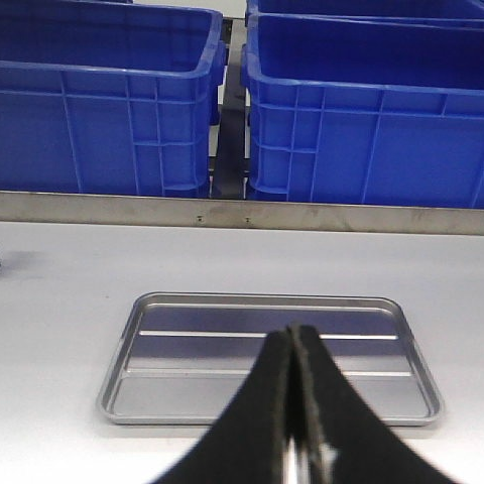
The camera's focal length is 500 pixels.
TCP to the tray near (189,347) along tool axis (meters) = 0.240
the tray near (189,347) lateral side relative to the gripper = left
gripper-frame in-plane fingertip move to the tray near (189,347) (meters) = 0.080 left, then 0.155 down
